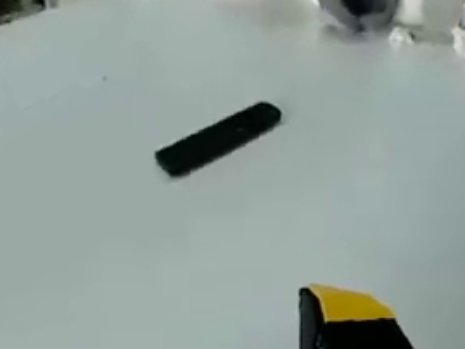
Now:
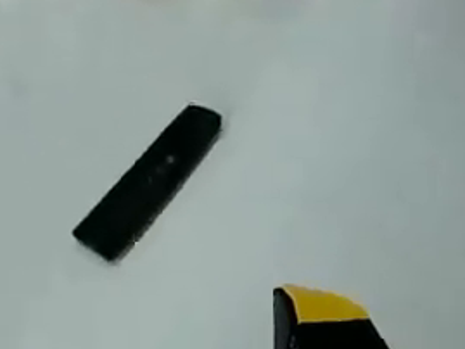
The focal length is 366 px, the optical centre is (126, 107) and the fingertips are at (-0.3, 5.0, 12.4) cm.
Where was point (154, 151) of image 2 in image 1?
[229, 121]
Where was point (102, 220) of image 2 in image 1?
[177, 152]
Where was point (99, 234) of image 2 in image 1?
[171, 159]
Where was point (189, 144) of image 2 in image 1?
[254, 124]
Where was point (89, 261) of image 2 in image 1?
[157, 176]
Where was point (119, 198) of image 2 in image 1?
[193, 142]
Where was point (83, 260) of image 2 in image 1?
[153, 174]
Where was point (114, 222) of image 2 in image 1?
[185, 154]
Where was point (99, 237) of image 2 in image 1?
[170, 161]
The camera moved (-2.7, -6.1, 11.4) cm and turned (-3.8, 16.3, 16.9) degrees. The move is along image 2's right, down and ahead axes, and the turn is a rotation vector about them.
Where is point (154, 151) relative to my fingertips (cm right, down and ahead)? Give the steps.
Match in image 1: (229, 121)
Lens distortion: small
Without the rotation = (229, 121) rotated by (3.8, -16.3, -16.9) degrees = (120, 82)
Parallax in y = 82 - 151 = -69 px
Pixels from centre = 82 - 107 = -25 px
Depth = (focal length × move down - pixels from centre × move ahead) / parallax = (366 × (-6.1) - (-25) × 11.4) / (-69) = (-2232.6 - (-285)) / (-69) = -1947.6 / (-69) = 28.2 cm
Right of the camera = (x - centre x) × depth / focal length = (154 - 126) × 28.2 / 366 = 2.2 cm
Down from the camera = (y - centre y) × depth / focal length = (151 - 107) × 28.2 / 366 = 3.4 cm
From the fingertips = (right, down, depth) - fingertips = (2.2, 3.4, 28.2) - (-0.3, 5.0, 12.4) = (2.5, -1.6, 15.8) cm
If I closed now, would that point be between the fingertips? no
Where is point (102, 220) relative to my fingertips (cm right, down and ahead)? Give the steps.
Match in image 1: (177, 152)
Lens distortion: small
Without the rotation = (177, 152) rotated by (3.8, -16.3, -16.9) degrees = (81, 126)
Parallax in y = 126 - 220 = -94 px
Pixels from centre = 126 - 107 = 19 px
Depth = (focal length × move down - pixels from centre × move ahead) / parallax = (366 × (-6.1) - 19 × 11.4) / (-94) = (-2232.6 - 216.6) / (-94) = -2449.2 / (-94) = 26.1 cm
Right of the camera ≈ -1.8 cm
Down from the camera ≈ 8.3 cm
From the fingertips = (right, down, depth) - fingertips = (-1.8, 8.3, 26.1) - (-0.3, 5.0, 12.4) = (-1.5, 3.3, 13.7) cm
If I closed now, would that point be between the fingertips? no
